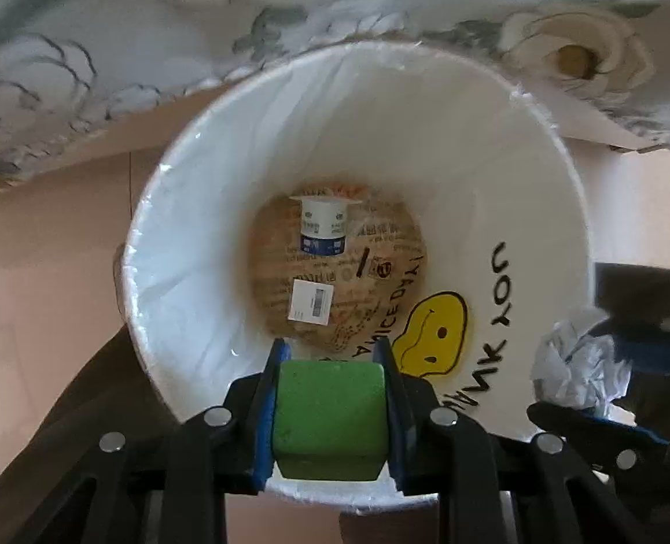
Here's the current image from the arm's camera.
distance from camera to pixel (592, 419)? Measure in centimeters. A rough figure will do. 9
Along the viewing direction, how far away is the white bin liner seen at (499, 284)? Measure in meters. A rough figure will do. 0.25
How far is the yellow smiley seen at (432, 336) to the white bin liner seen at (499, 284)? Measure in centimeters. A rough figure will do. 8
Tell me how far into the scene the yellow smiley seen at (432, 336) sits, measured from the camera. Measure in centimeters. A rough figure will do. 31
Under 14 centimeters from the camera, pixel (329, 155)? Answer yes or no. No.
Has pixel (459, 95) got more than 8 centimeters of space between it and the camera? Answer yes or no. Yes.
